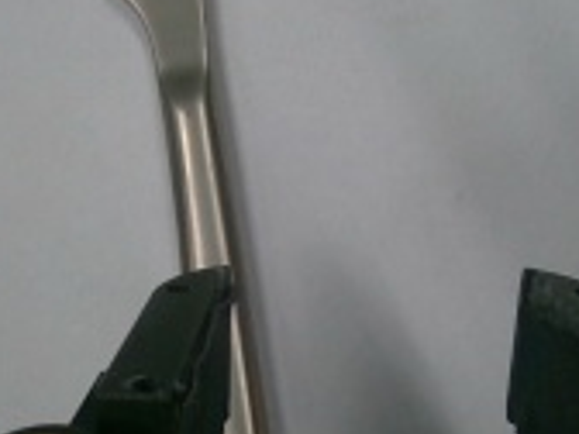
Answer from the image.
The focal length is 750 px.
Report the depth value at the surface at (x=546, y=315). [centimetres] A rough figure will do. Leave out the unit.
9
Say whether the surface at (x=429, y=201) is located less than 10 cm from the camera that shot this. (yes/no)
no
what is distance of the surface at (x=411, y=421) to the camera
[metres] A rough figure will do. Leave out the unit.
0.13
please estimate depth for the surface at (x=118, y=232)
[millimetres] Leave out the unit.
145
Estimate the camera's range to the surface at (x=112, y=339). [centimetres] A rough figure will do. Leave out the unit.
14
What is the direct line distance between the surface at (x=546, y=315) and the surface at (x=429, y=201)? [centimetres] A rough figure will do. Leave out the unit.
6
